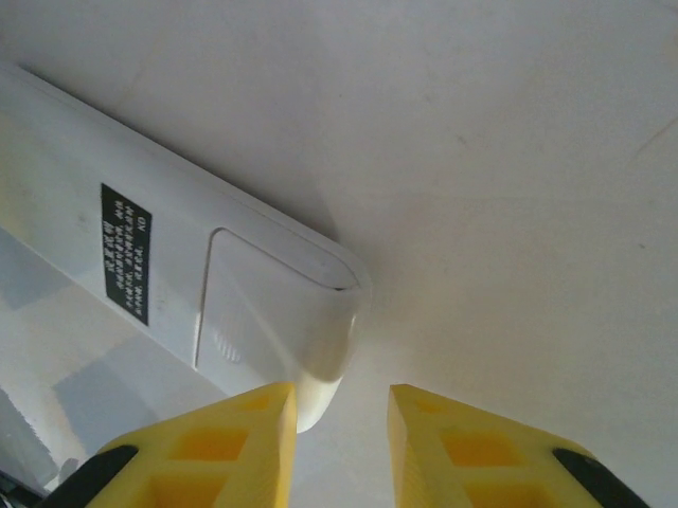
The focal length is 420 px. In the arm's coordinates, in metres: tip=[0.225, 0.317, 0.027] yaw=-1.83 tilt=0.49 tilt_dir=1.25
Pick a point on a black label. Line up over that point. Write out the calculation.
Black label: at (125, 221)
Where the gripper would land: (371, 363)
Gap right in the picture ≈ -0.058 m
Gap up in the picture ≈ 0.034 m
Picture right, in the arm's axes = (cos(yaw), sin(yaw)) = (cos(-1.83), sin(-1.83)) = (-0.256, -0.967)
Picture up, in the arm's axes = (-sin(yaw), cos(yaw)) = (0.967, -0.256)
Move = gap right × picture right + gap up × picture up = -0.058 × (-0.256, -0.967) + 0.034 × (0.967, -0.256) = (0.048, 0.047) m
Target = tip + move = (0.225, 0.317) + (0.048, 0.047) = (0.273, 0.364) m
Length of the move = √(0.048² + 0.047²) = 0.067 m
Lined up before moving (within 0.02 m)? 0.067 ≥ 0.02, so no
